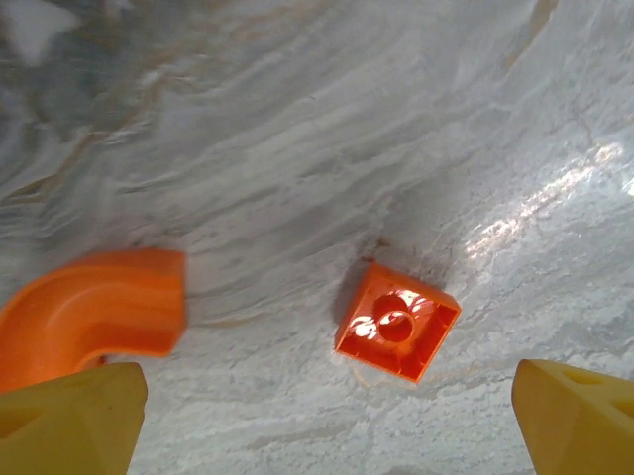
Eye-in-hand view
distance camera the point at (568, 219)
Tell me briefly. Approximately 12.8cm.
Distance of the point at (122, 102) from the lens? Tell me briefly. Roughly 12.3cm from the viewpoint.
Give me the direct distance from the point at (475, 356) to the point at (373, 337). Answer in a sentence. That's roughly 4.1cm.
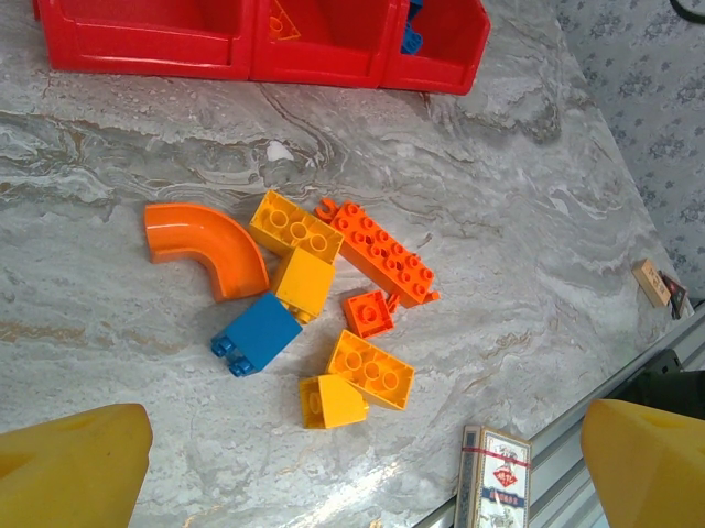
distance camera the point at (362, 227)
Tell me briefly. Approximately 33.2cm.
Distance of the point at (249, 260) from the lens? Tell me briefly. Roughly 27.9cm from the viewpoint.
Give me the direct distance from the point at (362, 227) to the point at (675, 43). Answer in a sentence. That's roughly 63.6cm.
